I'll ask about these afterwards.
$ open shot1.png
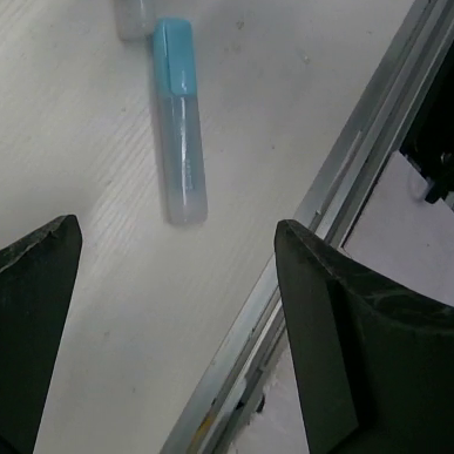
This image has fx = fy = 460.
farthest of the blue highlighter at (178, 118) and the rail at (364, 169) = the rail
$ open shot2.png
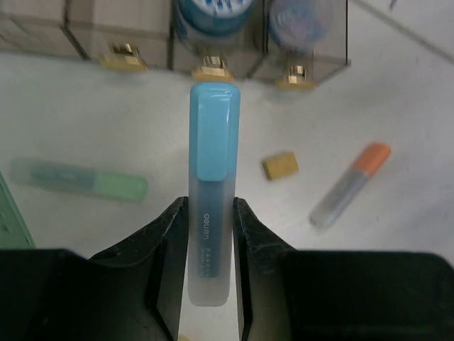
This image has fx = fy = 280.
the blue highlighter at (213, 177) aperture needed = 2.1 centimeters
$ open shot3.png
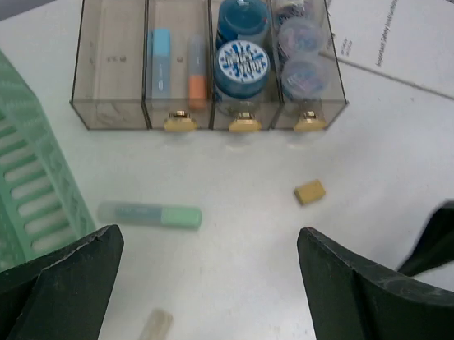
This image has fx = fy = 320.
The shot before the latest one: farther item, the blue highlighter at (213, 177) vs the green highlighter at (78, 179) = the green highlighter
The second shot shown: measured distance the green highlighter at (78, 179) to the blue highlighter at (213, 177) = 17.5 centimeters
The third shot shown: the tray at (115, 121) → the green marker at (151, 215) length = 12.5 centimeters
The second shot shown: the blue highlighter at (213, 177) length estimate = 11.2 centimeters
